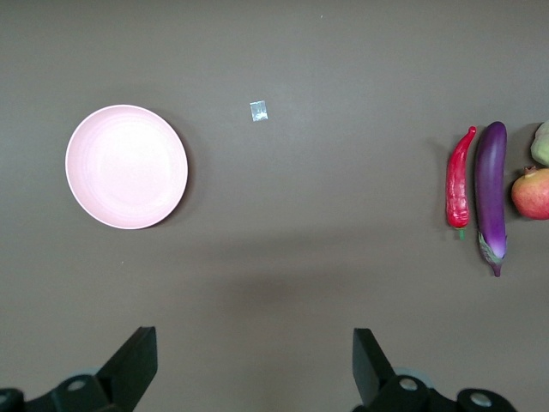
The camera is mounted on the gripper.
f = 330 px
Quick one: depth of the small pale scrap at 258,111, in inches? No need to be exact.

21 inches, roughly.

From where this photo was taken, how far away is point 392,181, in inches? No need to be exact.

The depth is 22 inches.

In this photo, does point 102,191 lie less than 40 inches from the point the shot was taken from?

yes

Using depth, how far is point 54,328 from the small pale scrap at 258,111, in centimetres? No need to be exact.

53 centimetres

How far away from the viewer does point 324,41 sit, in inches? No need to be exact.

Around 21 inches.

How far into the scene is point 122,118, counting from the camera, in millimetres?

532 millimetres or so.

